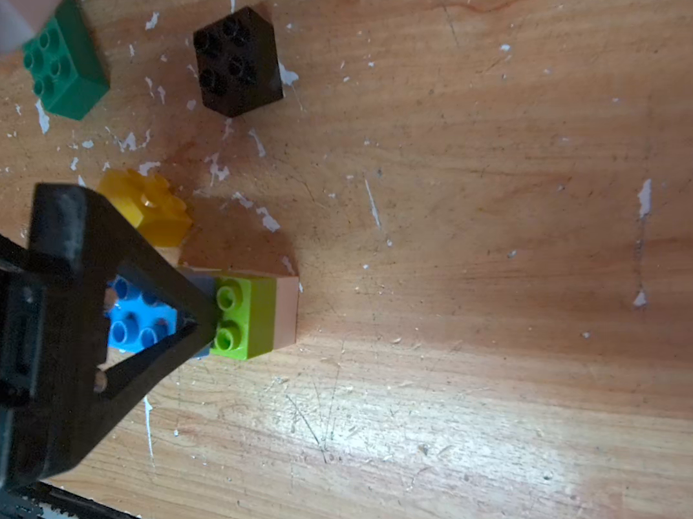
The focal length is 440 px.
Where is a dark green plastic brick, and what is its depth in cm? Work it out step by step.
Position in the image: (61, 60)
Edge pixels: (30, 74), (94, 49)
Size in pixels = √((94 − 30)² + (74 − 49)²) = 69 px
Physical size ≈ 3.7 cm
Depth = focal length × physical size / size in pixels = 440 × 3.7 / 69 = 23.6 cm
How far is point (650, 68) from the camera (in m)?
0.151
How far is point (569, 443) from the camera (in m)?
0.171
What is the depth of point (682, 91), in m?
0.148
